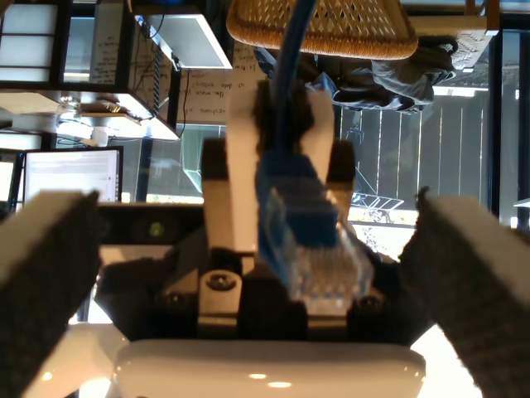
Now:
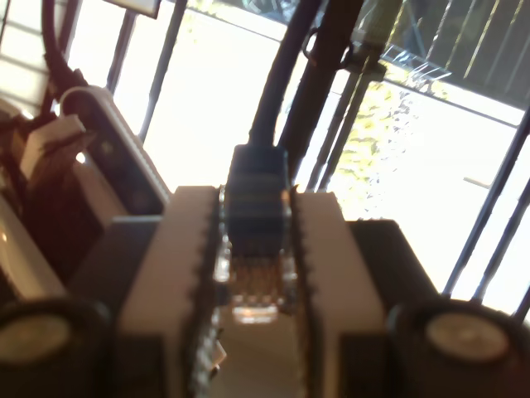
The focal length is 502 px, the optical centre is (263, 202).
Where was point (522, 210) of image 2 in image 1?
hidden
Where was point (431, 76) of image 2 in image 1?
[386, 208]
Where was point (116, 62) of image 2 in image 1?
hidden
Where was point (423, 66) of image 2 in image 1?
[376, 201]
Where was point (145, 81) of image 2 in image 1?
hidden
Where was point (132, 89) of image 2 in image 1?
hidden
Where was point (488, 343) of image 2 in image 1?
on the gripper
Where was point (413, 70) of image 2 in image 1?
[368, 206]
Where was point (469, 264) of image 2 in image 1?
hidden
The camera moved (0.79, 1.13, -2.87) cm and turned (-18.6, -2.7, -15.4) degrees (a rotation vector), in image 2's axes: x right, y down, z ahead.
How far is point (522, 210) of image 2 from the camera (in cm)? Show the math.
Same point in image 1: hidden, so can't triangulate
Depth ≈ 279.7 cm
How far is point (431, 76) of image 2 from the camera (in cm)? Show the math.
Same point in image 1: (386, 208)
Lens distortion: small
With the camera's turn undone = (386, 208) rotated by (18.6, 2.7, 15.4) degrees = (433, 79)
Parallax in y = 79 − 76 = 3 px, too small to triangulate
Depth ≈ 277.4 cm
